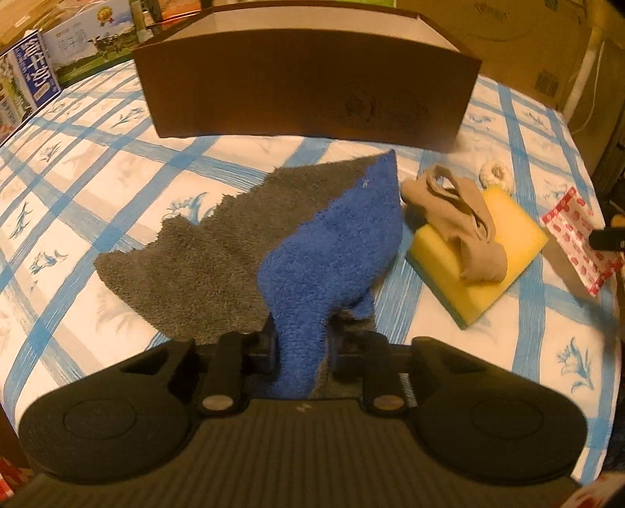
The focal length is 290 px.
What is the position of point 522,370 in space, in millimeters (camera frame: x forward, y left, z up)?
(150, -156, -87)

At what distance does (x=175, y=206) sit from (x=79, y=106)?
450 millimetres

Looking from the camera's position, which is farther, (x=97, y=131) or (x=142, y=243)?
(x=97, y=131)

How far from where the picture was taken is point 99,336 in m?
0.166

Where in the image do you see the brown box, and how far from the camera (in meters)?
(309, 94), 0.246 meters

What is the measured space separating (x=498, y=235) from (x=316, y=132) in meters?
0.197

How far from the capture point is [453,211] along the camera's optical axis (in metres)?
0.171

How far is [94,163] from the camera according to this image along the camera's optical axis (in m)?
0.281

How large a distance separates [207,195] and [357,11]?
0.371 m

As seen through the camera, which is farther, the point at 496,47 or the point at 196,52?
the point at 496,47

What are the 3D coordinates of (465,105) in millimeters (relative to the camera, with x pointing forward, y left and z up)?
(227, -157, 139)

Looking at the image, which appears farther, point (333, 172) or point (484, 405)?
point (333, 172)

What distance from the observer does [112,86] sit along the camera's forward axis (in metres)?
0.434

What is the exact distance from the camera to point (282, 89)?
0.244 m

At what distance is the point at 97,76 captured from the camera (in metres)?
0.516

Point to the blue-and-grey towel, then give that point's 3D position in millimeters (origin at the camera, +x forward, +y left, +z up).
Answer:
[332, 242], at (164, -16, 3)

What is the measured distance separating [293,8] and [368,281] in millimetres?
435

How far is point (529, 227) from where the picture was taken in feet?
0.592

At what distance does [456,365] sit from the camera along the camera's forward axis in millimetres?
76
